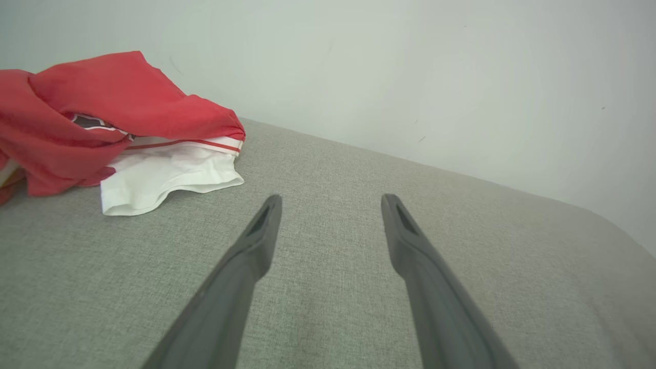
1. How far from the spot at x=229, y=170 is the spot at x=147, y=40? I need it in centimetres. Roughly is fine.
I get 49 centimetres.
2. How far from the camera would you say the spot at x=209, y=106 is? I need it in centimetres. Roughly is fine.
About 26 centimetres from the camera.
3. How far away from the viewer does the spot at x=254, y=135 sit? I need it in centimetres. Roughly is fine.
Roughly 39 centimetres from the viewpoint.
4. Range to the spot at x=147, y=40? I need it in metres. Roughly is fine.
Around 0.53 metres.
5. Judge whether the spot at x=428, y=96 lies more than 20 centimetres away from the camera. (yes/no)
yes
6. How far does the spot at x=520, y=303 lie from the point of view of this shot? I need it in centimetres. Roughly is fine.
25 centimetres, roughly.
